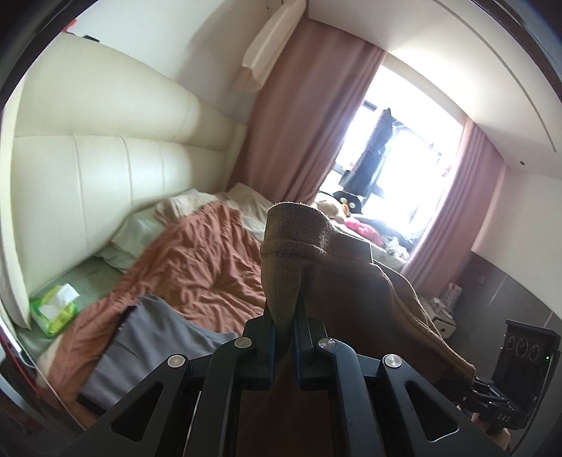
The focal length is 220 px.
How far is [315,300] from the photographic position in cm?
12.3

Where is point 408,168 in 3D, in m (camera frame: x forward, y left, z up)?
(2.300, -1.570, 0.943)

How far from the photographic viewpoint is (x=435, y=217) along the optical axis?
1.64 m

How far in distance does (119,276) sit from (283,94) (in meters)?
1.54

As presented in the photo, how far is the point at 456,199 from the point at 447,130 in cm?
76.3

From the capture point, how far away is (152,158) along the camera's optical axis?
0.65m

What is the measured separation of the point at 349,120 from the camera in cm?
136.4

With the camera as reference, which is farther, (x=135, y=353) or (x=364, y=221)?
(x=364, y=221)

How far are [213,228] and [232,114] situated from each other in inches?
39.56

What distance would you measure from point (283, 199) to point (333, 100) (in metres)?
0.86

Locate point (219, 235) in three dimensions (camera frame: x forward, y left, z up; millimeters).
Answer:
(819, 249, 31)

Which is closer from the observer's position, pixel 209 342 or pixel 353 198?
pixel 209 342

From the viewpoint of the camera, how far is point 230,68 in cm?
95.8

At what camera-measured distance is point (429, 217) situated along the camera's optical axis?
1827mm

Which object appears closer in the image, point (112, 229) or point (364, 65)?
point (112, 229)

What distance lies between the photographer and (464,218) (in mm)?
1609

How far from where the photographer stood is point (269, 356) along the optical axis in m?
0.08

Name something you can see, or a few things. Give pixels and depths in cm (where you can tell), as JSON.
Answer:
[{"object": "folded grey garment", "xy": [158, 338], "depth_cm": 38.1}, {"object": "folded brown fleece garment", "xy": [334, 274], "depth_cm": 12.4}, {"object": "rumpled rust blanket", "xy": [204, 267], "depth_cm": 69.1}, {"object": "cream padded headboard", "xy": [105, 176], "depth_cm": 43.5}, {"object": "green tissue pack", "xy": [54, 309]}]
